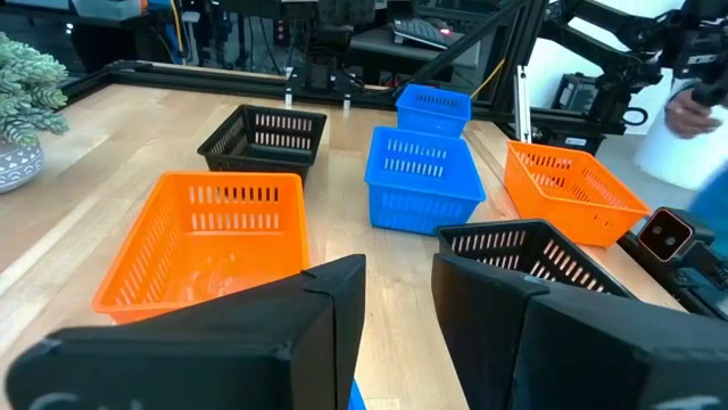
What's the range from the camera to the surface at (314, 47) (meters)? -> 0.690
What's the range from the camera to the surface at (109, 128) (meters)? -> 0.527
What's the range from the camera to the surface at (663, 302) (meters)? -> 0.345
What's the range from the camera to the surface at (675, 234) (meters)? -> 0.366
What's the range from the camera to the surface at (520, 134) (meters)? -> 0.709
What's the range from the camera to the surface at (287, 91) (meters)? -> 0.718
